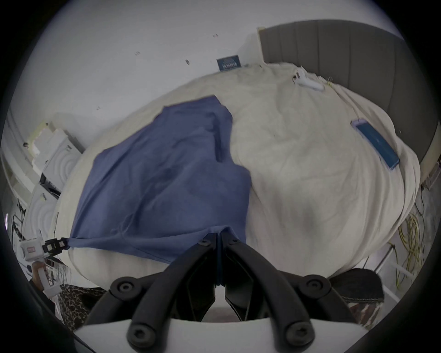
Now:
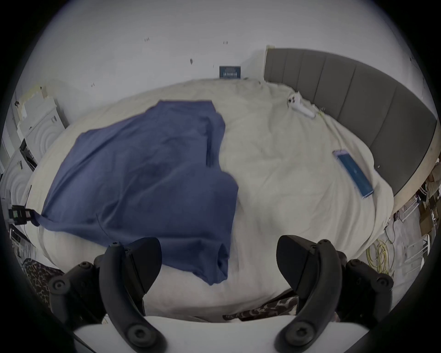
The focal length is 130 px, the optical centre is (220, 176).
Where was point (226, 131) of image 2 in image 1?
[234, 121]
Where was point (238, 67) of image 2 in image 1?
[236, 56]
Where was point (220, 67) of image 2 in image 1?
[218, 61]
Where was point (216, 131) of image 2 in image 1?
[223, 124]
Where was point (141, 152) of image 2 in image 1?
[154, 160]
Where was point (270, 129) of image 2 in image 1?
[280, 110]
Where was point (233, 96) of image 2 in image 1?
[236, 85]
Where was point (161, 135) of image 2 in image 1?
[170, 140]
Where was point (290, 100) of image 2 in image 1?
[295, 76]
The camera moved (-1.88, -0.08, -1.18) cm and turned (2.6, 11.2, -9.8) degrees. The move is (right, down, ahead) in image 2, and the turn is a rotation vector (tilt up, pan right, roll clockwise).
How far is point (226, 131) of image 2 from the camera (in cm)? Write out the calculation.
Same point in image 1: (234, 121)
Lens distortion: small
With the camera's turn undone = (234, 121) rotated by (-2.6, -11.2, 9.8) degrees = (217, 129)
Disparity in x = 217 − 226 = -9 px, too small to triangulate
Depth ≈ 30.4 cm
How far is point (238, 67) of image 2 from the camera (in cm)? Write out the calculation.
Same point in image 1: (236, 56)
Lens distortion: too large to triangulate
Depth ≈ 82.8 cm
